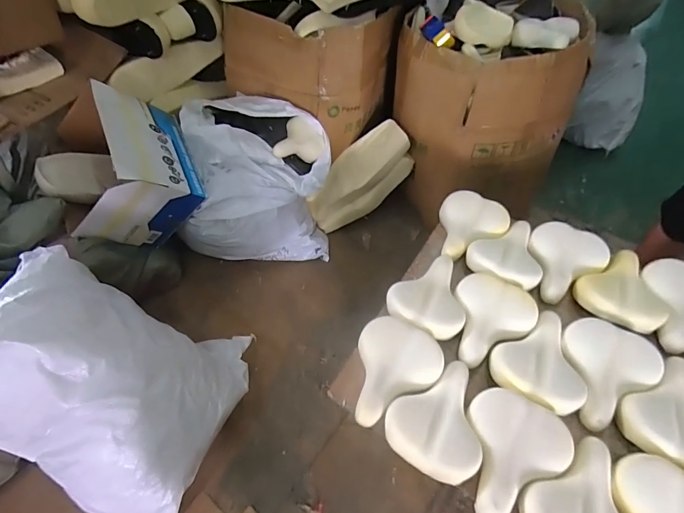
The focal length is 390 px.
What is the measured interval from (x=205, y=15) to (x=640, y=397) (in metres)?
1.777

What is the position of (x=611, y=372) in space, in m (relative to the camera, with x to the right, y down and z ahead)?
(0.579, 0.254, 0.923)

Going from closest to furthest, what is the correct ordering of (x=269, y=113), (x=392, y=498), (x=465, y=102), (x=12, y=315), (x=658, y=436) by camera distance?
(x=12, y=315) < (x=658, y=436) < (x=392, y=498) < (x=465, y=102) < (x=269, y=113)

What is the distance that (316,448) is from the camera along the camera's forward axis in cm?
121.4

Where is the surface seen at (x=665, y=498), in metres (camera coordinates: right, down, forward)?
(0.562, 0.427, 0.758)

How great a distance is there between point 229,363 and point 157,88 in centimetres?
119.0

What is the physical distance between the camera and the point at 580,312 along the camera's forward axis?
1.046 m

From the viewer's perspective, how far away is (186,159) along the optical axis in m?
1.346

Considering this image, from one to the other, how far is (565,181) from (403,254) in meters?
0.905

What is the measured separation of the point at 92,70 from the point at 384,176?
3.911 feet

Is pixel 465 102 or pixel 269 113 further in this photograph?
pixel 269 113

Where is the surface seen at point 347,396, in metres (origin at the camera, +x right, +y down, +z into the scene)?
(0.008, 0.319, 0.896)

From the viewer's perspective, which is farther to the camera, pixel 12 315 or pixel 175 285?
pixel 175 285

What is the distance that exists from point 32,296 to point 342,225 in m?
1.206

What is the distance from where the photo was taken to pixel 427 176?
1625mm

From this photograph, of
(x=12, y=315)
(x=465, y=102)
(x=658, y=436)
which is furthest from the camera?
(x=465, y=102)

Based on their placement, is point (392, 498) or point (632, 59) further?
point (632, 59)

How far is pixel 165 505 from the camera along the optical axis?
0.834 meters

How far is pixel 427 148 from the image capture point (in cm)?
155.7

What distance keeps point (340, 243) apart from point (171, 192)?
75.7cm

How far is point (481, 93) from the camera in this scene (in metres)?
1.294

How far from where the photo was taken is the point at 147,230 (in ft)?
4.335

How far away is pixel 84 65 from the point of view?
1337 mm
